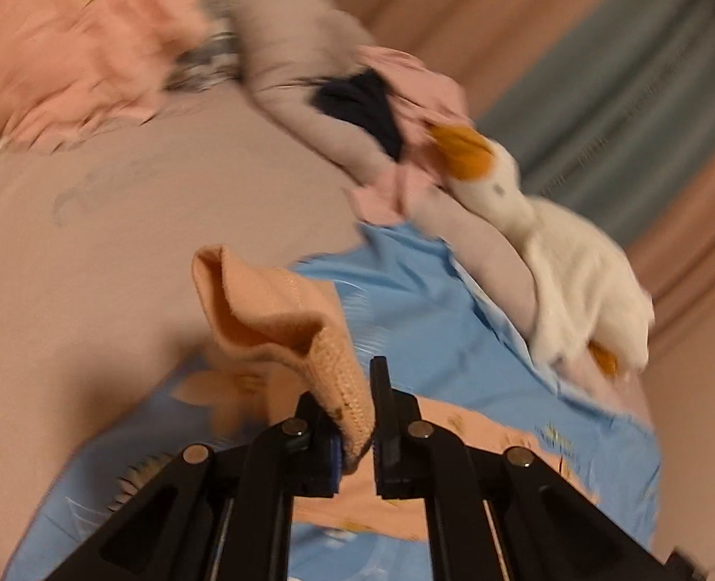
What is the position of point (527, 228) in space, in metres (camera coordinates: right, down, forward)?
(0.342, -0.123, 0.575)

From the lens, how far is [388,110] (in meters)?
0.470

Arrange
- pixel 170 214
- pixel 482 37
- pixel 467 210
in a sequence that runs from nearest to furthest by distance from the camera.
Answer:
1. pixel 170 214
2. pixel 467 210
3. pixel 482 37

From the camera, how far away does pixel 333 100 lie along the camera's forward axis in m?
0.462

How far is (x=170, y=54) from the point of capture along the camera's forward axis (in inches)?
11.28

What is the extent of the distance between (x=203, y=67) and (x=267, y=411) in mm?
516

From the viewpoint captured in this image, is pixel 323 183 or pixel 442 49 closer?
pixel 323 183

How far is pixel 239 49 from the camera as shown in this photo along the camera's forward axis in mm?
445

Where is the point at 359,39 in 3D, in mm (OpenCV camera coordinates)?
(1, -534, 534)

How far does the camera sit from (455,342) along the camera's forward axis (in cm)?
38.5

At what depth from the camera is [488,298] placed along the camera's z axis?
473 mm

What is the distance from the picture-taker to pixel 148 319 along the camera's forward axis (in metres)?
0.197

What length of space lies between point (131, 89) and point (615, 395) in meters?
0.988

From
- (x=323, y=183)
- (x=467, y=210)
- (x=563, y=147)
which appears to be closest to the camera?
(x=323, y=183)

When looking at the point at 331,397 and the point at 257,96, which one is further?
the point at 257,96

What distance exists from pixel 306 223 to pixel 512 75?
107.0cm

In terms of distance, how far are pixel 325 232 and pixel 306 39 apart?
378 millimetres

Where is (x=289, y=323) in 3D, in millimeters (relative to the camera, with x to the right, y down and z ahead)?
(-18, 9, 86)

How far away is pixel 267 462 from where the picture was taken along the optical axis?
64 millimetres

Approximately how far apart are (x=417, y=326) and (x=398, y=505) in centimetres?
19.4

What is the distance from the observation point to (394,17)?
87.9cm

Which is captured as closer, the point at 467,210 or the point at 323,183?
the point at 323,183

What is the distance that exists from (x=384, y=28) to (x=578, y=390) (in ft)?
4.268
